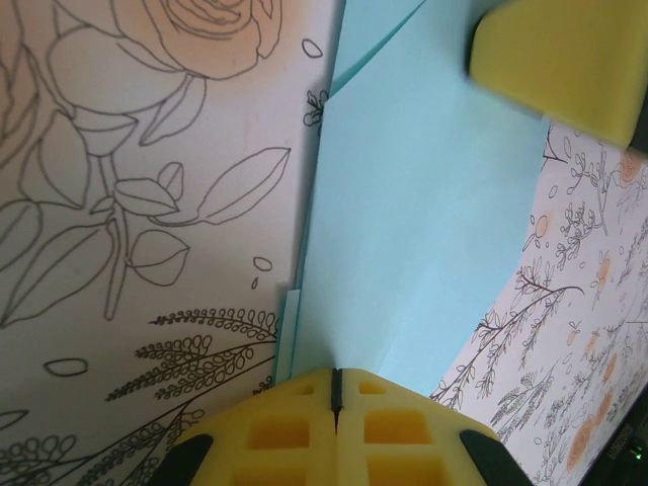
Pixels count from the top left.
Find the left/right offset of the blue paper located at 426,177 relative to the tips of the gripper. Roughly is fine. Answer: right: 2 centimetres
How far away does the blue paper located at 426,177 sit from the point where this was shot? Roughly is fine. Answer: approximately 10 centimetres
